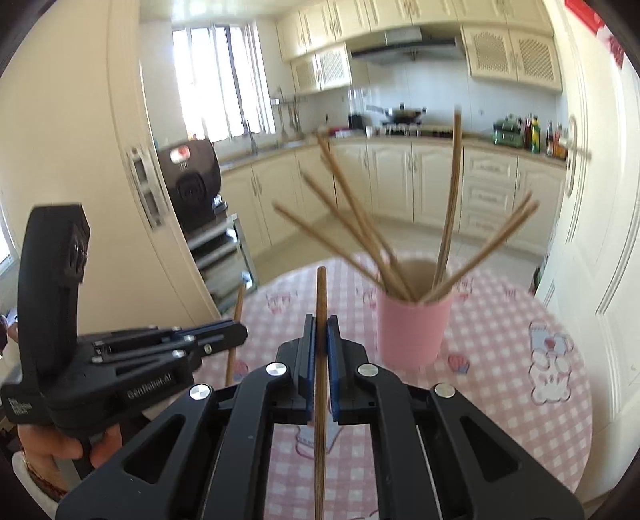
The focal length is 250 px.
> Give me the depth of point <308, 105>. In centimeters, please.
242.5 cm or so.
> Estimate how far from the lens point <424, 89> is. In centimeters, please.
Estimated at 166.6 cm.
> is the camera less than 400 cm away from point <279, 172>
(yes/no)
Yes.
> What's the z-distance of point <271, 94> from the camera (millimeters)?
It's about 2073 mm away.
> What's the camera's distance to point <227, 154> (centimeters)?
It's about 199.7 cm away.
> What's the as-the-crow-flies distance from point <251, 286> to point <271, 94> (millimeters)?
2073 mm
